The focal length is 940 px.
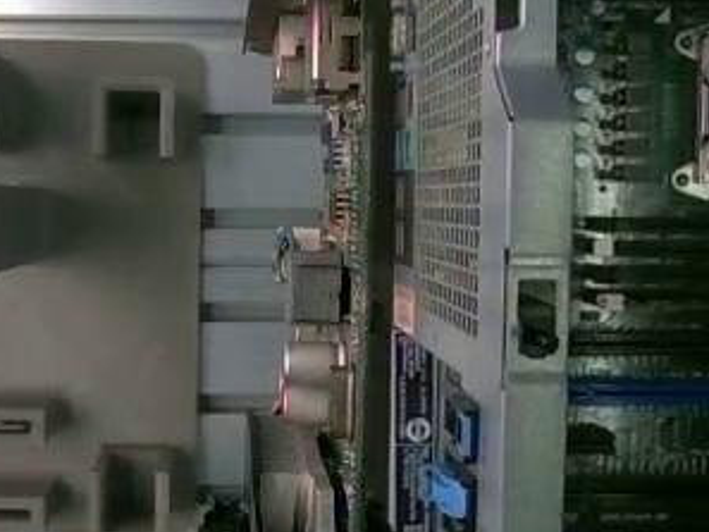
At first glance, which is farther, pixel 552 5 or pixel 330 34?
pixel 552 5

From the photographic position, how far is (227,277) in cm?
39.9

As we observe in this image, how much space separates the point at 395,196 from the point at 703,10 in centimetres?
14.6

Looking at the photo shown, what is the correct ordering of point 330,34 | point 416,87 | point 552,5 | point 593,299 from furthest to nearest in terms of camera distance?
point 593,299 > point 416,87 > point 552,5 > point 330,34

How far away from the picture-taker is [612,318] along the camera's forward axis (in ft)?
1.310

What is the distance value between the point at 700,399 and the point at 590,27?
160 mm

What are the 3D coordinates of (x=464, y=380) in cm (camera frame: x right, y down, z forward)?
(3.1, 3.3, 27.7)

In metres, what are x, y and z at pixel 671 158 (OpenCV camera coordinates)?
(0.129, -0.044, 0.399)

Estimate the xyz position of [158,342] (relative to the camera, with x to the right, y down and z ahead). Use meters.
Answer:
(-0.083, 0.032, 0.391)

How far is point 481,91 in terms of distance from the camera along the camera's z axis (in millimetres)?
261

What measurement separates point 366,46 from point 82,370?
0.284m

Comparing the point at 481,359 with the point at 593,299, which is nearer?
the point at 481,359

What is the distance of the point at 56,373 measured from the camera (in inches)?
15.18

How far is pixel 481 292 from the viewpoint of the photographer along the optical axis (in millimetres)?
260

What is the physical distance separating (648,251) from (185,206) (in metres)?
0.191

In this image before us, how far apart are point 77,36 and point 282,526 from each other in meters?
0.302

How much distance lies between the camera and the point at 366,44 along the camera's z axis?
0.457 feet

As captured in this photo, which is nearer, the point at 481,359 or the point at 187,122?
the point at 481,359

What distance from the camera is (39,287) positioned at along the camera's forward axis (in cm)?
38.2

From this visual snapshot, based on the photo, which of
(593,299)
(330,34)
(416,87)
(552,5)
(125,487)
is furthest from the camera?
(593,299)

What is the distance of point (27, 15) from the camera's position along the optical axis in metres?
0.380

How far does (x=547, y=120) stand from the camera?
238 millimetres

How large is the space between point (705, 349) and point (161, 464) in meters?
0.228
